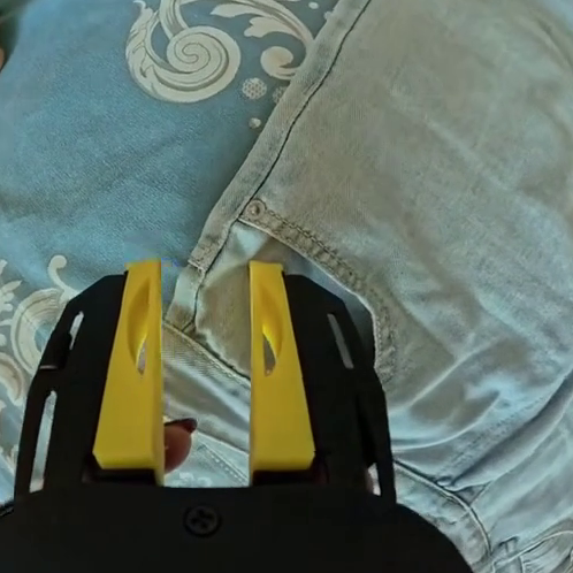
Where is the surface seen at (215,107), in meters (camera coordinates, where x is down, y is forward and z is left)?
(-0.102, 0.164, 0.036)

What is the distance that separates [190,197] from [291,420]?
0.455 feet

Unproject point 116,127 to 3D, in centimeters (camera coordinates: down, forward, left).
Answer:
(-10.0, 16.7, 10.1)

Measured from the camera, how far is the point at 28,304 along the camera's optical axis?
18.3 cm

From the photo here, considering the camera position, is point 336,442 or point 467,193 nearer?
point 336,442

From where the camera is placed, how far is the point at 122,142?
0.168m

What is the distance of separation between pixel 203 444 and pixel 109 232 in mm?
147

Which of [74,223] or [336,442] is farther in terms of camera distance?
[74,223]

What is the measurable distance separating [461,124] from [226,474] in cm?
24.7

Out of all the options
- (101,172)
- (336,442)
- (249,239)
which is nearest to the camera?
(336,442)

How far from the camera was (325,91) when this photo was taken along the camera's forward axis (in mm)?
146

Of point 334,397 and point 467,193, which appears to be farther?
point 467,193

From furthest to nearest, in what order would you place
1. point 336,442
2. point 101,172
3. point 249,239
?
1. point 101,172
2. point 249,239
3. point 336,442

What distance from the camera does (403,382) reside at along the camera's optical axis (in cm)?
15.3

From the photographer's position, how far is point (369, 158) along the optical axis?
0.151 m

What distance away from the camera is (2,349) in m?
0.189

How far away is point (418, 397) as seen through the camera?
0.155 meters

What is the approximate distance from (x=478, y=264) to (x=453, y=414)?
0.257 ft

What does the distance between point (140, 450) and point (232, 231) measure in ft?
0.332

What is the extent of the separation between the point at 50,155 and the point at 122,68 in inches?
3.10

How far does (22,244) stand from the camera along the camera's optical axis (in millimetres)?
177

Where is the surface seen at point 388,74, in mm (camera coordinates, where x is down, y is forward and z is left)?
(-108, 147, -59)

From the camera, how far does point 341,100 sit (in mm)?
147
